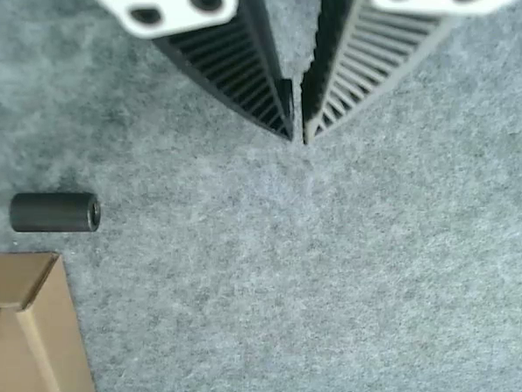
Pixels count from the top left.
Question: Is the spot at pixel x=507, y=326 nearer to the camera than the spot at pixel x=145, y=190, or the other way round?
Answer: spot at pixel x=145, y=190

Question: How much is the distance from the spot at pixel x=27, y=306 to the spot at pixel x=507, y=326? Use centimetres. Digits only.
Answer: 29.8

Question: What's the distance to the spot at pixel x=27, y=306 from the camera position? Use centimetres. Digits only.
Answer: 18.1

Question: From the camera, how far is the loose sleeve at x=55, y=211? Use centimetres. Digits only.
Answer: 18.6

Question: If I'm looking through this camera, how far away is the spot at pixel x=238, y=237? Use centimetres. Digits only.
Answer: 21.9

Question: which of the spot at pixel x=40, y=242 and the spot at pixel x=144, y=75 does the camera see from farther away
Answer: spot at pixel x=40, y=242

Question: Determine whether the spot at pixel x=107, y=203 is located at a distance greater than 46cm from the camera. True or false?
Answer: false

